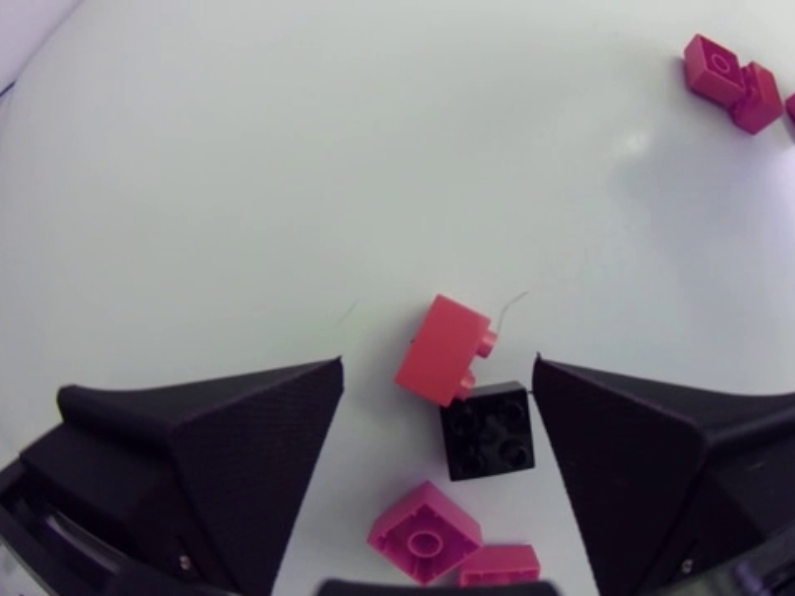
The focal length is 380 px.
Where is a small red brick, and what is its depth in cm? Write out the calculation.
Position in the image: (448, 350)
Opposite edges: (424, 398), (470, 308)
Span in pixels = sqrt((470 - 424)^2 + (398 - 308)^2) = 101 px
Physical span: about 3.2 cm
Distance = focal length * physical span / span in pixels = 380 * 3.2 / 101 = 12.0 cm
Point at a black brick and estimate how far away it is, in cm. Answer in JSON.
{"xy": [491, 434], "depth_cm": 12.0}
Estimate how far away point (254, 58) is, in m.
0.172
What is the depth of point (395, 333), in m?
0.147
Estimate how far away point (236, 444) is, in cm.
6.2
